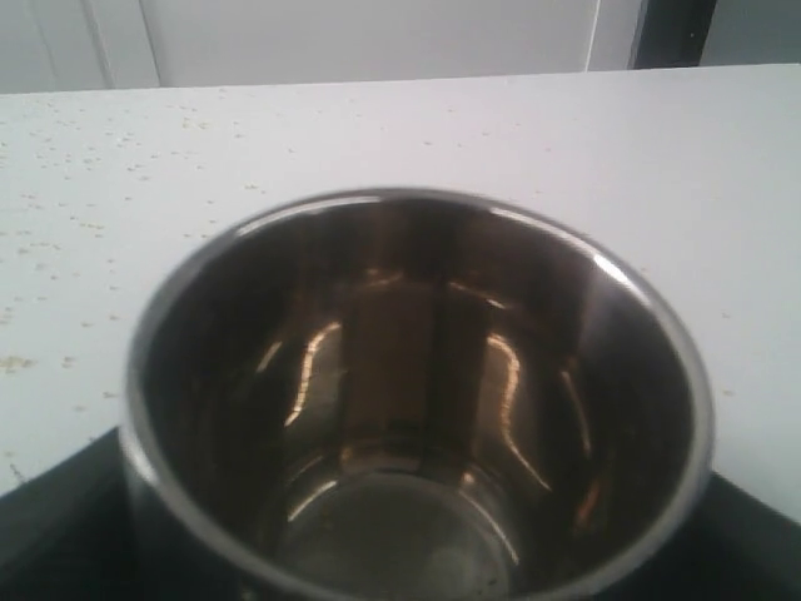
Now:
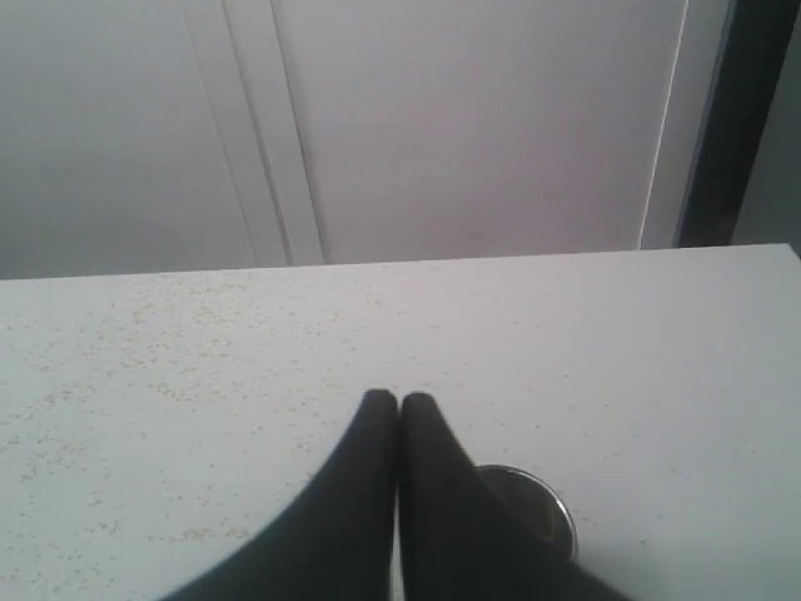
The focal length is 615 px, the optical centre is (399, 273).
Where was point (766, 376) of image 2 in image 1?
out of view
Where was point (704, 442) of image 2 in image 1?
[754, 269]
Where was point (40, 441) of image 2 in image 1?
out of view
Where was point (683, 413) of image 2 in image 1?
[709, 234]
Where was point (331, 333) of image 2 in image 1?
[112, 160]
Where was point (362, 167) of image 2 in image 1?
[231, 64]
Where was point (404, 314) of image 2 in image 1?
[244, 137]
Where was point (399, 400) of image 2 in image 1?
on the gripper
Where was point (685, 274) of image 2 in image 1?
[667, 90]
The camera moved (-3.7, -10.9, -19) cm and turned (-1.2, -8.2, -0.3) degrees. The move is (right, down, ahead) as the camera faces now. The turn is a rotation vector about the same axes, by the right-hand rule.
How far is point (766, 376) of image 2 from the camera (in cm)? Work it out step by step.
Same point in image 1: out of view, so can't triangulate
Depth by eye ≈ 42.0 cm
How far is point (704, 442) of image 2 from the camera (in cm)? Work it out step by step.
Same point in image 1: (754, 269)
Lens distortion: small
Without the rotation = (754, 269) rotated by (1.2, 8.2, 0.3) degrees = (883, 257)
Shift in y = 257 - 442 = -185 px
Pixels from centre = 257 - 273 = -16 px
Depth = (focal length · move down - pixels from centre · move ahead) / shift = (615 · (-10.9) - (-16) · (-19)) / (-185) = (-6703.5 - 304) / (-185) = -7007.5 / (-185) = 37.9 cm
